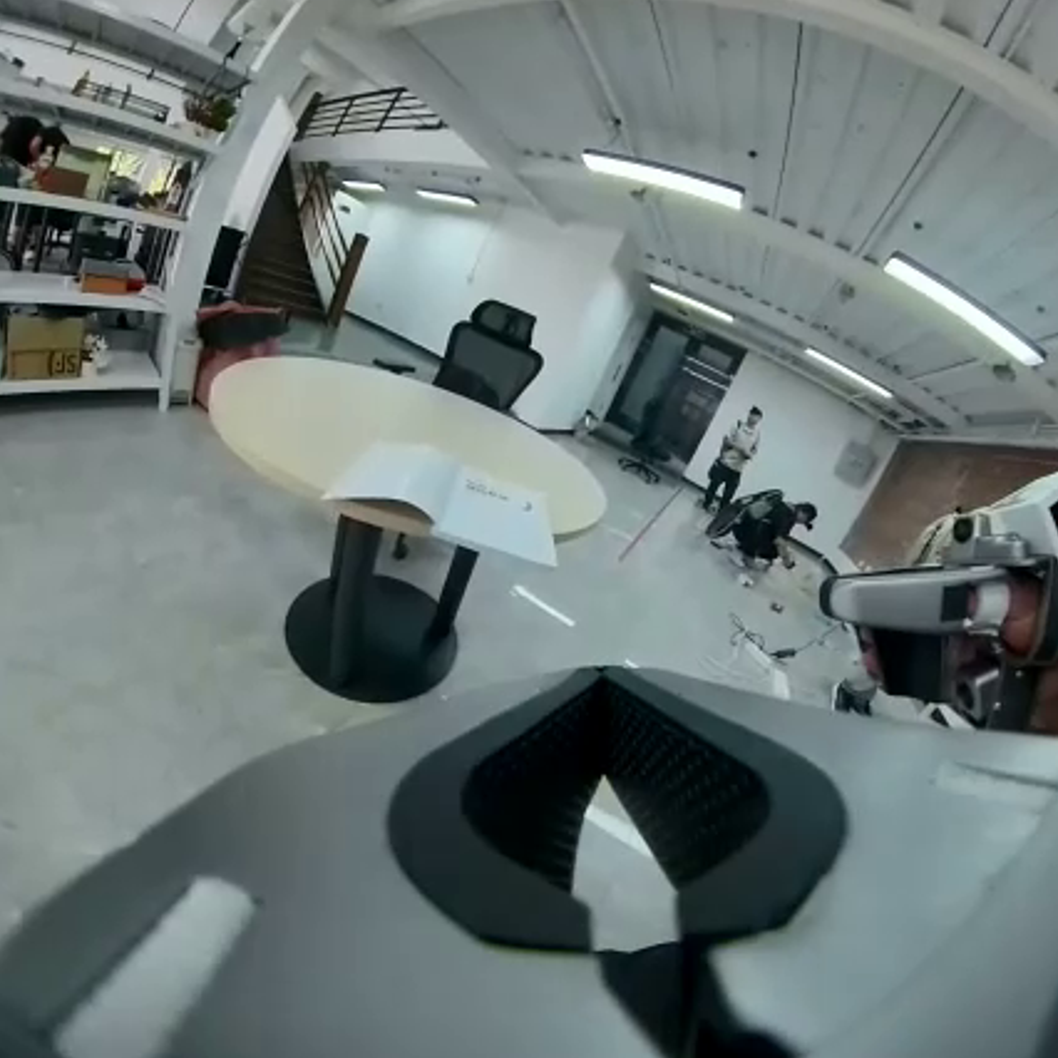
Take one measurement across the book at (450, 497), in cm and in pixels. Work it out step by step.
Real size ≈ 33.5 cm
Edges: (354, 464), (549, 532)
Size in pixels = √((549 - 354)² + (532 - 464)²) = 207 px
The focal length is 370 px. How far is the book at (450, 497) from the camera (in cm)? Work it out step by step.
Distance from the camera = focal length × real size / size in pixels = 370 × 33.5 / 207 = 59.9 cm
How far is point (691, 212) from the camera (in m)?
2.71
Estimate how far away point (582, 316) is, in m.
4.34
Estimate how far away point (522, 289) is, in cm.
450.2
